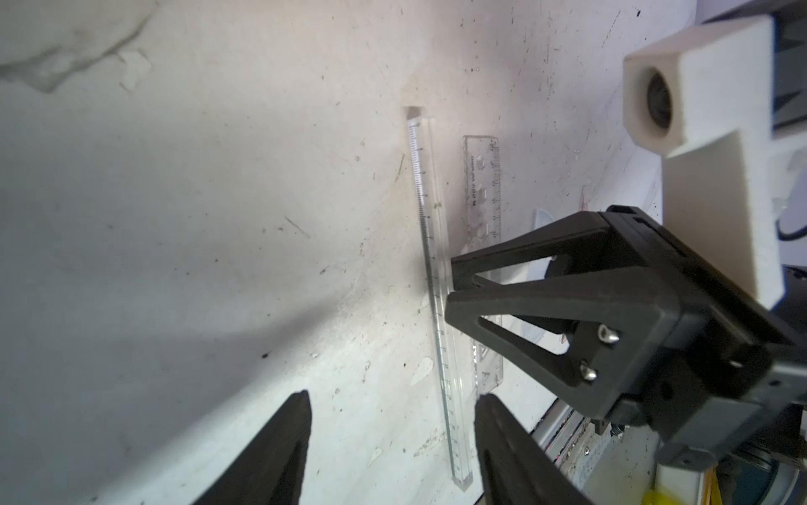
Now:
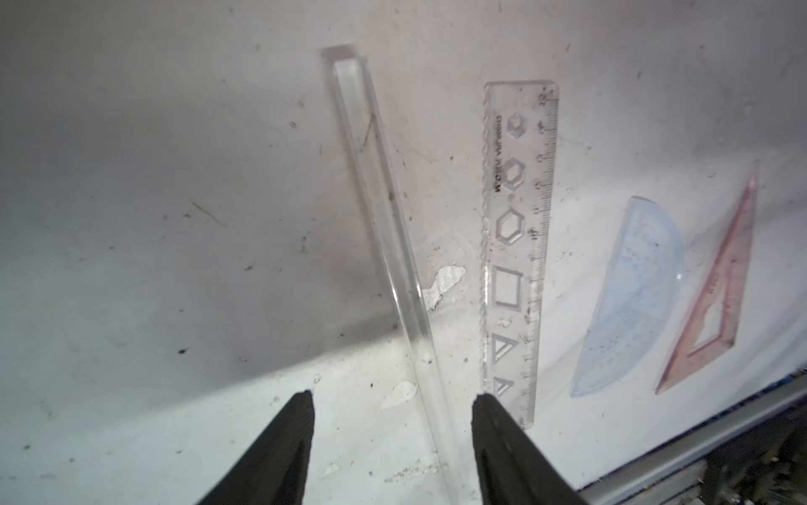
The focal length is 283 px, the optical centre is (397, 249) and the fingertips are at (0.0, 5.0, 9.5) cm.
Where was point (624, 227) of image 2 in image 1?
[532, 227]
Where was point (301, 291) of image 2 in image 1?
[358, 287]
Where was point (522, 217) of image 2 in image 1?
[487, 222]
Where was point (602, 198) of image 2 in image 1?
[522, 208]
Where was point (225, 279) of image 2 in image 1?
[304, 282]
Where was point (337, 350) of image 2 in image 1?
[381, 337]
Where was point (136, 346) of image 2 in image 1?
[225, 355]
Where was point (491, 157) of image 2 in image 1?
[469, 182]
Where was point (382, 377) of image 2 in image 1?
[411, 356]
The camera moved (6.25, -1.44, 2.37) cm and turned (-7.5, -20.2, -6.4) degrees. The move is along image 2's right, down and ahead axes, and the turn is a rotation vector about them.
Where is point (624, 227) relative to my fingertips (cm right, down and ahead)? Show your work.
In image 1: (532, 227)
Lens distortion: small
Corrected for the turn = (532, 227) rotated by (7.5, 20.2, 6.4) degrees = (696, 203)
Shift in x = 696 − 624 = 72 px
Pixels from centre = 696 − 397 = 299 px
Depth = (focal length × move right − pixels from centre × move ahead) ÷ shift = (283 × 6.25 − 299 × 2.37) ÷ 72 = (1768.75 − 708.63) ÷ 72 = 1060.12 ÷ 72 = 14.7 cm
Right of the camera = (x − centre x) × depth ÷ focal length = (624 − 397) × 14.7 ÷ 283 = 11.8 cm
Down from the camera = (y − centre y) × depth ÷ focal length = (227 − 249) × 14.7 ÷ 283 = -1.1 cm
From the fingertips = (right, down, depth) − fingertips = (11.8, -1.1, 14.7) − (0.0, 5.0, 9.5) = (11.8, -6.1, 5.2) cm
Between the fingers? no
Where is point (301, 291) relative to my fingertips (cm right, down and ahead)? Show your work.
In image 1: (358, 287)
Lens distortion: small
Corrected for the turn = (358, 287) rotated by (7.5, 20.2, 6.4) degrees = (457, 251)
Shift in x = 457 − 301 = 156 px
Pixels from centre = 457 − 397 = 60 px
Depth = (focal length × move right − pixels from centre × move ahead) ÷ shift = (283 × 6.25 − 60 × 2.37) ÷ 156 = (1768.75 − 142.2) ÷ 156 = 1626.55 ÷ 156 = 10.4 cm
Right of the camera = (x − centre x) × depth ÷ focal length = (301 − 397) × 10.4 ÷ 283 = -3.5 cm
Down from the camera = (y − centre y) × depth ÷ focal length = (291 − 249) × 10.4 ÷ 283 = 1.5 cm
From the fingertips = (right, down, depth) − fingertips = (-3.5, 1.5, 10.4) − (0.0, 5.0, 9.5) = (-3.5, -3.5, 0.9) cm
Between the fingers? no
